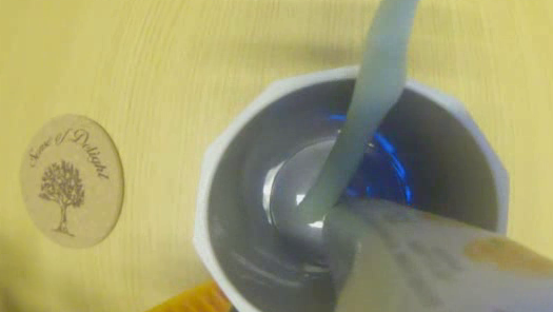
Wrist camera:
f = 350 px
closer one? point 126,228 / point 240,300 point 240,300
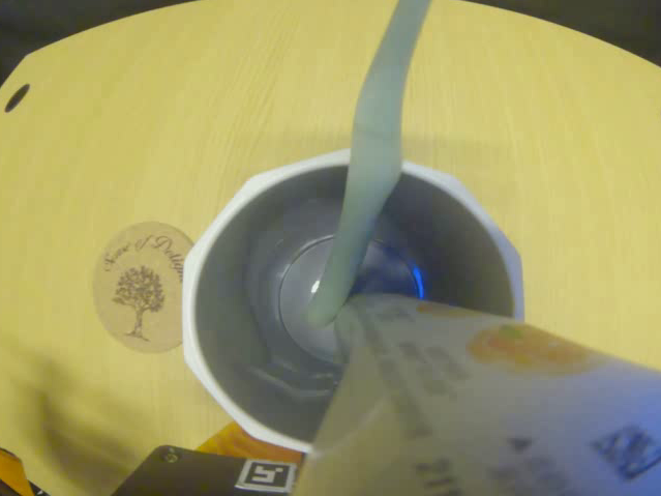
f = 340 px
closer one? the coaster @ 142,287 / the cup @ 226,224 the cup
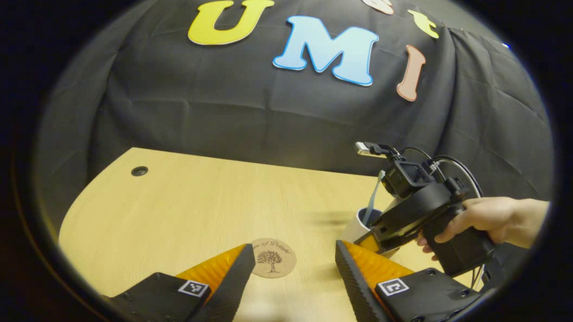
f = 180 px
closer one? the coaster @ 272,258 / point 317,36 the coaster @ 272,258
